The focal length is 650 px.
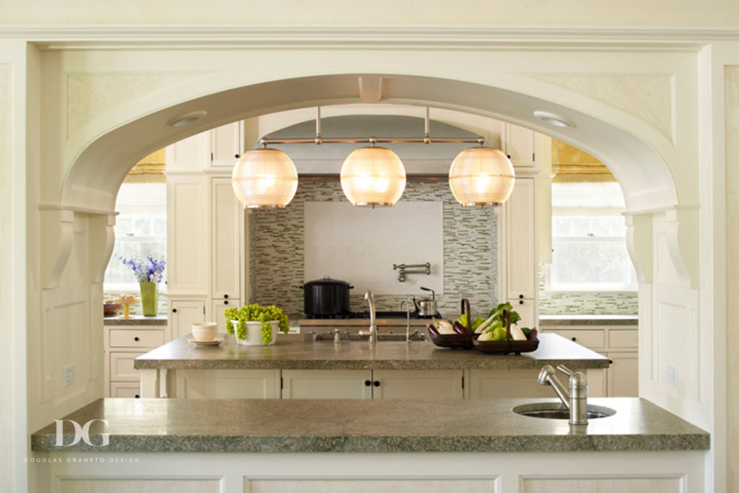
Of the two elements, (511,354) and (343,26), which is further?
(511,354)

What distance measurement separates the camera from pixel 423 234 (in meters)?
6.31

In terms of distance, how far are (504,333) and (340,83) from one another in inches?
75.6

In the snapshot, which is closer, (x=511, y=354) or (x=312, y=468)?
(x=312, y=468)

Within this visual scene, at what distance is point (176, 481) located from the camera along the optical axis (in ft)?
7.38

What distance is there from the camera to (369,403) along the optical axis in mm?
2701

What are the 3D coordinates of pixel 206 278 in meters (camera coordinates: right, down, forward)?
(-1.47, 0.28, 5.80)

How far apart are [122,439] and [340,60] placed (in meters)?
1.52

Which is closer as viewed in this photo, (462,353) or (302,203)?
(462,353)

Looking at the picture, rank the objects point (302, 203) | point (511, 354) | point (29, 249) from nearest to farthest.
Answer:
point (29, 249) → point (511, 354) → point (302, 203)

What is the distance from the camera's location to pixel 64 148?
2.28 m

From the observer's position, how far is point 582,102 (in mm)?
2295

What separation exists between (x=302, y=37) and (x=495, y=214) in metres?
4.07

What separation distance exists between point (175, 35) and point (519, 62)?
1.21 meters

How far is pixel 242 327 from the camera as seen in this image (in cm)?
404

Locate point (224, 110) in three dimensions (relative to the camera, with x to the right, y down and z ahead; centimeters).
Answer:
(-57, -54, 254)

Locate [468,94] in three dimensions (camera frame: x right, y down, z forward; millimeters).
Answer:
(374, -574, 2439)

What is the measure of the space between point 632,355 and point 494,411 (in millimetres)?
3749

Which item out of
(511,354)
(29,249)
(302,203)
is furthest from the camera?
(302,203)

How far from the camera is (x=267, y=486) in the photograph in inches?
88.2

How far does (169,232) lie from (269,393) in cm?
261

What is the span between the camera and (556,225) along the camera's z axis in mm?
6520

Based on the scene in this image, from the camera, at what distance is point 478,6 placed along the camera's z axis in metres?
2.27
